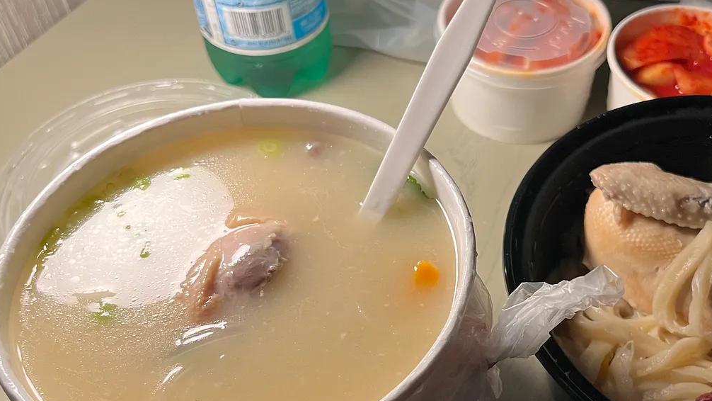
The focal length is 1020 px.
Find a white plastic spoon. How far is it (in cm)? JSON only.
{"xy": [433, 91], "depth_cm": 36.2}
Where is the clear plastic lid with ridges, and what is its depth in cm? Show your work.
Pixel: (537, 25)
Opposite edges: (478, 43), (594, 12)
Span in pixels = √((594 - 478)² + (43 - 12)²) = 120 px
True span ≈ 6.6 cm
Depth = focal length · true span / span in pixels = 1020 · 6.6 / 120 = 56.1 cm
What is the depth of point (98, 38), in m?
0.602
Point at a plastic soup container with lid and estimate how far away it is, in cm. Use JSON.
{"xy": [532, 60], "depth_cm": 53.5}
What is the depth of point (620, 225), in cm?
44.9
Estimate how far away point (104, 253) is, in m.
0.362
